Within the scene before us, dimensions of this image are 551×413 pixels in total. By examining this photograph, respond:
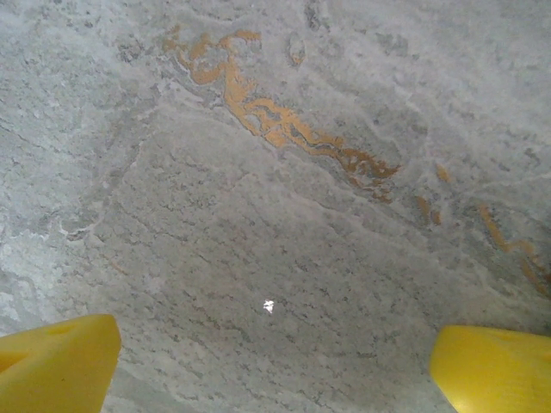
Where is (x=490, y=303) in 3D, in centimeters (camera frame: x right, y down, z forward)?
(5.3, 2.4, 8.4)

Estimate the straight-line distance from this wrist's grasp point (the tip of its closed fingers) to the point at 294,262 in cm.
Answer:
2.0

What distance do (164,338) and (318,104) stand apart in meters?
0.085

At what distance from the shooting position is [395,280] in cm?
8.8

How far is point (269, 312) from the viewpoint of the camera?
9.8 cm

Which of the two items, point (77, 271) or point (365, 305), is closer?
point (365, 305)

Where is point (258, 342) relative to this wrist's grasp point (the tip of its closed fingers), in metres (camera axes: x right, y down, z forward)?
(-0.008, 0.005, 0.007)

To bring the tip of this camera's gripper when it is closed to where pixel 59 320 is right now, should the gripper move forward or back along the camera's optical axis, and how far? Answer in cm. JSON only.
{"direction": "forward", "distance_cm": 2.3}

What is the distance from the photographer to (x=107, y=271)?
108mm

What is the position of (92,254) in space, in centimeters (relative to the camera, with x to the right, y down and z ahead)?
(-6.1, 1.5, 10.9)

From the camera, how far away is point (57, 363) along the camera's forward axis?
7.0 cm

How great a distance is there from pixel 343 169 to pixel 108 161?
7.1 cm

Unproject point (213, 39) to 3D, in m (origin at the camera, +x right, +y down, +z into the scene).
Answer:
(-0.018, -0.045, 0.089)

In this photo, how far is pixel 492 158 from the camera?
0.258 ft

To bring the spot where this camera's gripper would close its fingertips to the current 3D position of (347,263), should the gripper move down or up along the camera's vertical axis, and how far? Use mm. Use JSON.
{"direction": "up", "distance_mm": 20}

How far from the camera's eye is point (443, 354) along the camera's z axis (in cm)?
8.7

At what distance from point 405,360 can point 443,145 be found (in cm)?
5.7

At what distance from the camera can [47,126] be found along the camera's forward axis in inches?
4.15

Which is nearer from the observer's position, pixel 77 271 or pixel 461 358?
pixel 461 358

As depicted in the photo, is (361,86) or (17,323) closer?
(361,86)

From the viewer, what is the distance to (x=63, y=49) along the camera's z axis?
3.94 inches

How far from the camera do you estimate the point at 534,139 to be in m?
0.076

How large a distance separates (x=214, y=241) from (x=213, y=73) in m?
0.047

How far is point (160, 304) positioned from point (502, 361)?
92 mm

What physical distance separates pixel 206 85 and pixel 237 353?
78 millimetres
